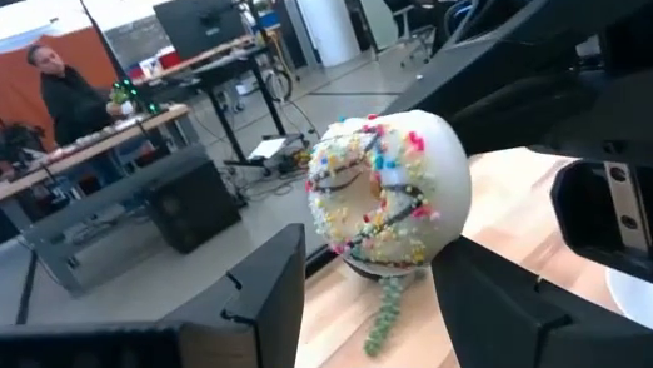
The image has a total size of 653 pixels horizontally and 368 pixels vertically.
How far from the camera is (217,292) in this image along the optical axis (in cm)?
6.9

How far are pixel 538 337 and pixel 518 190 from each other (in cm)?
63.0

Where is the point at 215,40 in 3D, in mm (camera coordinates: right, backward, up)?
(-842, -3077, 1092)

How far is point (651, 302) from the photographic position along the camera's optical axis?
14.38 inches

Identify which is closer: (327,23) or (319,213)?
(319,213)

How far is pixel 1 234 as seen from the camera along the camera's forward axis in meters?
3.539

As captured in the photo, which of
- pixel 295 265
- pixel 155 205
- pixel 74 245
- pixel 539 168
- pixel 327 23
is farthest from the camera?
pixel 327 23

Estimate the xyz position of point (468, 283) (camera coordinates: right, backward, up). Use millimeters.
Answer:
(30, -84, -21)

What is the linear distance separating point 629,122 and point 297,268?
0.101m

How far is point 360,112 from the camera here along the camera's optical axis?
3756mm

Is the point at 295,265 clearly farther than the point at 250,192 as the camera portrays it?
No

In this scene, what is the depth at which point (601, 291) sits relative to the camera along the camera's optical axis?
408mm

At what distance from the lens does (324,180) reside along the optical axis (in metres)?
0.103

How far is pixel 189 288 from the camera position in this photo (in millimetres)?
2409

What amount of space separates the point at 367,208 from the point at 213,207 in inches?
114.46

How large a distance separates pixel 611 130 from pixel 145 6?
14.641 feet

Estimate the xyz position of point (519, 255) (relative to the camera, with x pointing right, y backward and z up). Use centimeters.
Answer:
(24.1, -49.8, -8.9)

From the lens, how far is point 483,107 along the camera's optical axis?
0.109m

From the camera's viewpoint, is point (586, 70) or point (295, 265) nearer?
point (295, 265)

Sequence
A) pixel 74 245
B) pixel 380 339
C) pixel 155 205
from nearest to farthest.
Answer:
pixel 380 339
pixel 155 205
pixel 74 245

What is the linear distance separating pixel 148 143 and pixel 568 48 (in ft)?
10.974

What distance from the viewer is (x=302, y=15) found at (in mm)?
5273
